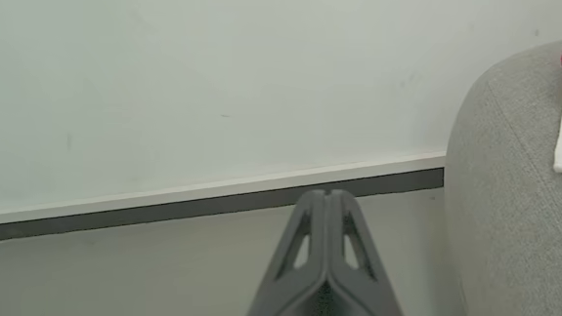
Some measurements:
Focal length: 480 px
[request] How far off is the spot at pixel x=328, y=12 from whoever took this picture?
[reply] approximately 67.3 cm
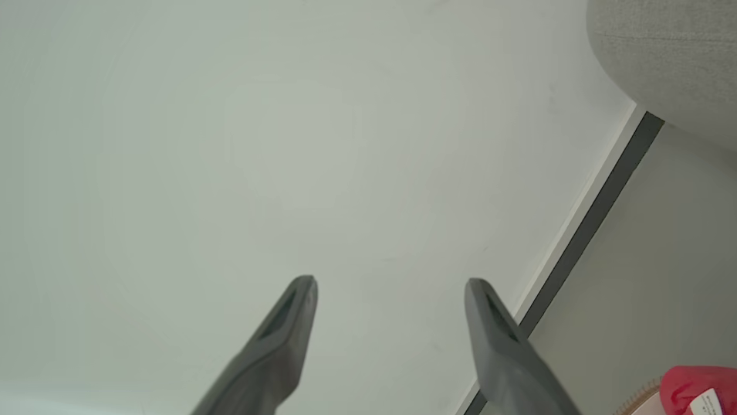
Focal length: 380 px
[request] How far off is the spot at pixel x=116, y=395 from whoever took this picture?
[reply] approximately 90.1 cm
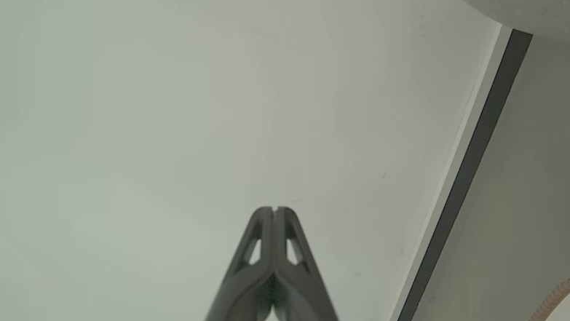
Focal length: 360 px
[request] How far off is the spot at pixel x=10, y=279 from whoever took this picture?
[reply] approximately 78.3 cm
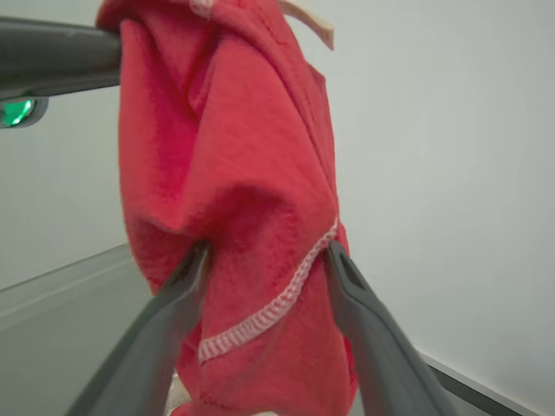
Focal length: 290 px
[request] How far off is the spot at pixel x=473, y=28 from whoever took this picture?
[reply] approximately 47.7 cm
